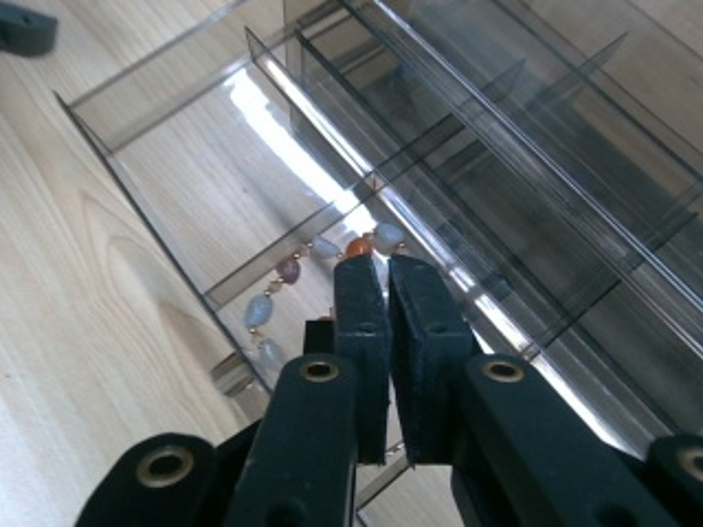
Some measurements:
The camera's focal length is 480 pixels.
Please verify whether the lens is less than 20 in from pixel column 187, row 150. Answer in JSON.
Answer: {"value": true}
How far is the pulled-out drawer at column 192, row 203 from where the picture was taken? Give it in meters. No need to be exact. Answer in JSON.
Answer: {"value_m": 0.24}
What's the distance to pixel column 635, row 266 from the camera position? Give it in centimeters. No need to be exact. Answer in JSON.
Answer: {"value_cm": 12}
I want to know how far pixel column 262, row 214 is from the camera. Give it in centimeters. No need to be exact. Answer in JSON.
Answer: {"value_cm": 24}
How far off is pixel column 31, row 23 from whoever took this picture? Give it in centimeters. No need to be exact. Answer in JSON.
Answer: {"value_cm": 19}
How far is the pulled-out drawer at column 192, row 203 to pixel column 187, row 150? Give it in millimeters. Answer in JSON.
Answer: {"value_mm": 31}
